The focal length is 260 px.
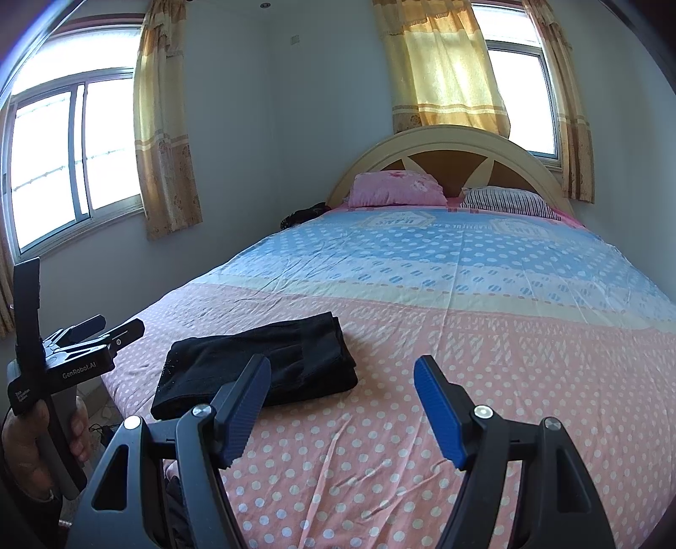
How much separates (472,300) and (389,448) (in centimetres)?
34.0

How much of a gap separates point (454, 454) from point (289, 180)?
2.41 meters

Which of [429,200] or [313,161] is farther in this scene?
[313,161]

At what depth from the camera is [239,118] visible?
161.2cm

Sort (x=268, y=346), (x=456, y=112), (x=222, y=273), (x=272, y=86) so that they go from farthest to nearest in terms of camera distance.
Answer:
(x=272, y=86) → (x=456, y=112) → (x=222, y=273) → (x=268, y=346)

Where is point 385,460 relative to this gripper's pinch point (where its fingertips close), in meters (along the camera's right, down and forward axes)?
(0.043, 0.131, 0.086)

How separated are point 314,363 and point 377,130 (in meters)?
1.94

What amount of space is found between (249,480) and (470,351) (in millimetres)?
330

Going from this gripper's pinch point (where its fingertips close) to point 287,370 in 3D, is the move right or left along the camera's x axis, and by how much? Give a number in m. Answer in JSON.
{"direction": "left", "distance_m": 0.070}

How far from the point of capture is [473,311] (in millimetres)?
425

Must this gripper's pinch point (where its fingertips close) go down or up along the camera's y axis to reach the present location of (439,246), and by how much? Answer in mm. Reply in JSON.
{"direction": "up", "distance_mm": 175}

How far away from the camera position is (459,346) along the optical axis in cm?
35.1

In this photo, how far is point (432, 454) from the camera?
0.21 metres

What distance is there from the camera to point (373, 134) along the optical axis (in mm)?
1723

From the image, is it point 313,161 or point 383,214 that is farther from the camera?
point 313,161

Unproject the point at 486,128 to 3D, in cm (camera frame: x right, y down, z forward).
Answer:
(103.0, -115.4, 136.1)

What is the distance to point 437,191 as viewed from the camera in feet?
4.49

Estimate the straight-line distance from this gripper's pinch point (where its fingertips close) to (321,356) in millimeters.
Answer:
199

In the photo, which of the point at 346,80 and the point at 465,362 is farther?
the point at 346,80

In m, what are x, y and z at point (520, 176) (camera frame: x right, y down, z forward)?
(1.228, -0.780, 1.337)

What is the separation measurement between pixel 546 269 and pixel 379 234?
0.60 meters

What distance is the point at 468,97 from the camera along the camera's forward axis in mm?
1298

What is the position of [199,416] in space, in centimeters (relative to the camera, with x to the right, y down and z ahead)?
(-4.7, 4.2, 7.0)

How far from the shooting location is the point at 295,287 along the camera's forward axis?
2.020 ft

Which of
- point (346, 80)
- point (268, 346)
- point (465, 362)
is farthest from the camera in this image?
point (346, 80)

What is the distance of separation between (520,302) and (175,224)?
1549mm

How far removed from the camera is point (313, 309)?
1.670ft
